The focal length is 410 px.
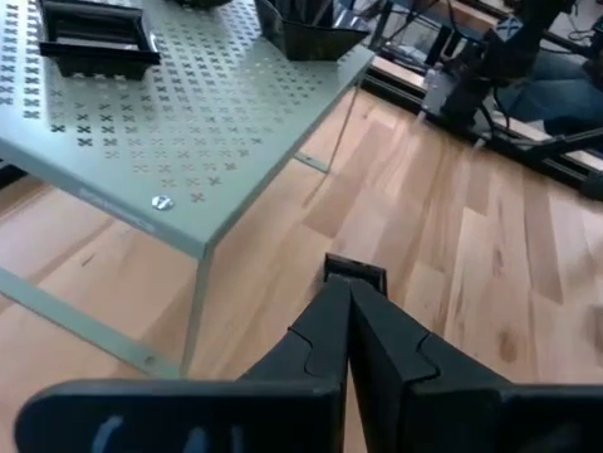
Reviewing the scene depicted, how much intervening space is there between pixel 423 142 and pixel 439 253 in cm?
23.5

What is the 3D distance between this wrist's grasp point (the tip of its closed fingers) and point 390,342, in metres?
0.039

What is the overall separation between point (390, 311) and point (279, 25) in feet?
0.950

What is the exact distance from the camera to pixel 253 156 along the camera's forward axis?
0.752 feet

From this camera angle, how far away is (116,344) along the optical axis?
0.286 meters

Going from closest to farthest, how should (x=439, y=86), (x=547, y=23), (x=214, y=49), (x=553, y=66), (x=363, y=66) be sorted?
1. (x=214, y=49)
2. (x=363, y=66)
3. (x=547, y=23)
4. (x=439, y=86)
5. (x=553, y=66)

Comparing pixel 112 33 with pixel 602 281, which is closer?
pixel 112 33

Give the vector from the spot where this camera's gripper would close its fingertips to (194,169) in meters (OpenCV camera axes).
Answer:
(-0.068, -0.049, 0.099)

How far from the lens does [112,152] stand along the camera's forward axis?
20.1 centimetres

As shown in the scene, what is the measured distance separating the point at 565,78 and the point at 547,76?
0.081 meters

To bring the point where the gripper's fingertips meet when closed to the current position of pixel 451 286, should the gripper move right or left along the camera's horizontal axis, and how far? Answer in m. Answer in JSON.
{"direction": "right", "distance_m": 0.142}

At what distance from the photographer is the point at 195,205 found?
190 mm

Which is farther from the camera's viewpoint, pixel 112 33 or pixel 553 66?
pixel 553 66

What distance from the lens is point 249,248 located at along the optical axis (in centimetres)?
38.0

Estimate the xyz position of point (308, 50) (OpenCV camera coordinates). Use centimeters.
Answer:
(0.6, -14.3, 33.3)

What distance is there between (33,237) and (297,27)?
26.4 cm

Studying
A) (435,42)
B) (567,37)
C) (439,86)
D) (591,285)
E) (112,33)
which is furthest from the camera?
(435,42)

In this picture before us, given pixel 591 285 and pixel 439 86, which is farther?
pixel 439 86

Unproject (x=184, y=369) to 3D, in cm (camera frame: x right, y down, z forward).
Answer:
(-7.7, 9.4, 26.9)

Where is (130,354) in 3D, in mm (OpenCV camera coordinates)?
(-118, 88, 284)

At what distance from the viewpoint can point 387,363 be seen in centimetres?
6.8

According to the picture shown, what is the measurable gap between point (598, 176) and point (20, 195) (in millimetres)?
573

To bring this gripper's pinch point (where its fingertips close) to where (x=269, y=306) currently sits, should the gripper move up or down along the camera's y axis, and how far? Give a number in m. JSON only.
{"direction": "down", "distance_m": 0.047}

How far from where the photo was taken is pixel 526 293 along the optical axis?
44.1 cm

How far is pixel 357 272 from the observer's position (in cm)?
38.1

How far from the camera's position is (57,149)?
0.632ft

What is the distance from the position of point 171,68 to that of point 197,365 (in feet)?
0.672
